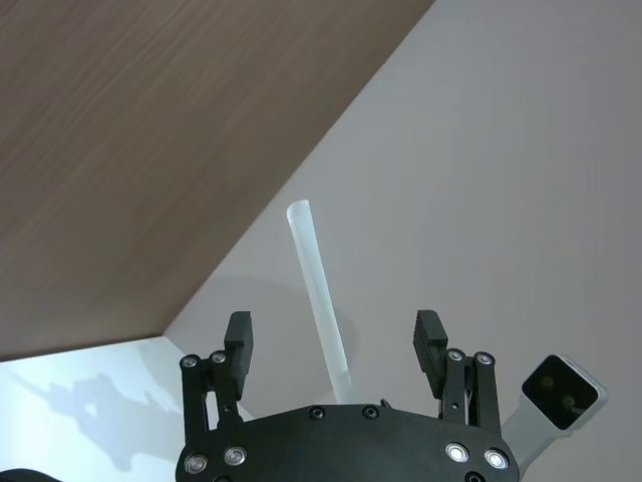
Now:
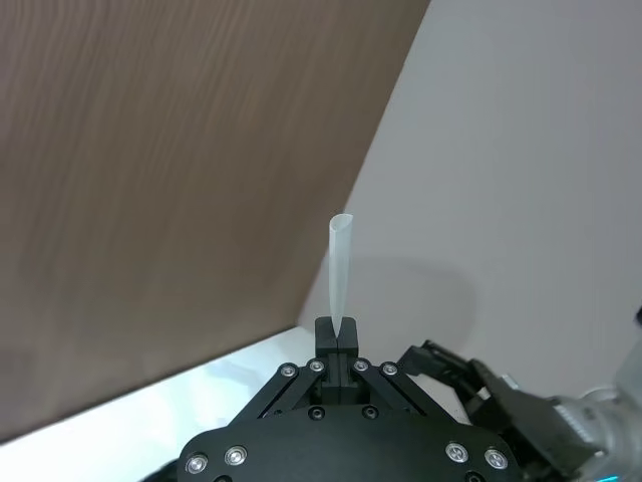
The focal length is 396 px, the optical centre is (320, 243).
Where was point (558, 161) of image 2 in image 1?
[452, 239]
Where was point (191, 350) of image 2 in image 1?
[32, 336]
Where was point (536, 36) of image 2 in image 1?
[459, 129]
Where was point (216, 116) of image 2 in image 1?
[166, 77]
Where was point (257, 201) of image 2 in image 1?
[172, 186]
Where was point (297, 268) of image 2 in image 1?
[185, 273]
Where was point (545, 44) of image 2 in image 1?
[464, 138]
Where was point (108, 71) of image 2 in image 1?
out of view
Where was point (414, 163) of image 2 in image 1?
[331, 202]
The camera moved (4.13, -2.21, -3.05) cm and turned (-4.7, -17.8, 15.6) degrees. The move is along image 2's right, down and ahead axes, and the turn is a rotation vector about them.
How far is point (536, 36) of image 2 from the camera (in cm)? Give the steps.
In image 1: (459, 129)
Lens distortion: small
With the camera's turn undone = (459, 129) rotated by (4.7, 17.8, -15.6) degrees = (574, 11)
Parallax in x = 574 − 536 = 38 px
Pixels from centre = 574 − 320 = 254 px
Depth = (focal length × move right − pixels from centre × move ahead) / parallax = (396 × 4.13 − 254 × (-3.05)) / 38 = (1635.48 − (-774.7)) / 38 = 2410.18 / 38 = 63.4 cm
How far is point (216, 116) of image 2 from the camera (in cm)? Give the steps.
In image 1: (166, 77)
Lens distortion: small
With the camera's turn undone = (166, 77) rotated by (4.7, 17.8, -15.6) degrees = (252, 83)
Parallax in x = 252 − 216 = 36 px
Pixels from centre = 252 − 320 = -68 px
Depth = (focal length × move right − pixels from centre × move ahead) / parallax = (396 × 4.13 − (-68) × (-3.05)) / 36 = (1635.48 − 207.4) / 36 = 1428.08 / 36 = 39.7 cm
